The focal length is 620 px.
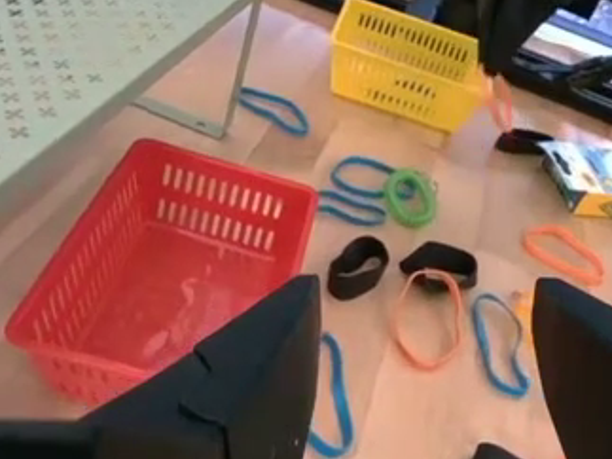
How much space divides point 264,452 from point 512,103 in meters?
0.642

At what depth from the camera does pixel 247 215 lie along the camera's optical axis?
39.1 centimetres

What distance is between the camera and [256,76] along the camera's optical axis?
57.0 centimetres

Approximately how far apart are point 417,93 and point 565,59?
0.303m

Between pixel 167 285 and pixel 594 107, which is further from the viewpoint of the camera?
pixel 594 107

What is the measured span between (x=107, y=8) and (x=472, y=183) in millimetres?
339

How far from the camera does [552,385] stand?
3.70 inches

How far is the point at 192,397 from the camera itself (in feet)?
0.215

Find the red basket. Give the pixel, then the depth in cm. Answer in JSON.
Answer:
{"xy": [162, 255], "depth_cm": 38.9}

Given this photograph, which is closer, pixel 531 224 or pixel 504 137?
pixel 531 224

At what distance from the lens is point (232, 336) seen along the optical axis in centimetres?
8.1

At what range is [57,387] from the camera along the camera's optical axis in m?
0.304

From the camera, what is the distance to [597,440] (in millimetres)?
80

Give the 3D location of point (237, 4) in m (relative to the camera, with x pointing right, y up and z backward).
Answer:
(-0.039, 0.131, -0.355)

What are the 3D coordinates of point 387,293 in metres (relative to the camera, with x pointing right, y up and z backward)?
(0.056, -0.043, -0.416)

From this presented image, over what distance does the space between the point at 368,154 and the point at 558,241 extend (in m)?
0.176

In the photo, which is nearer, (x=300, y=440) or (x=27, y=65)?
(x=300, y=440)

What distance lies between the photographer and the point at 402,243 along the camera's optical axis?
454 millimetres
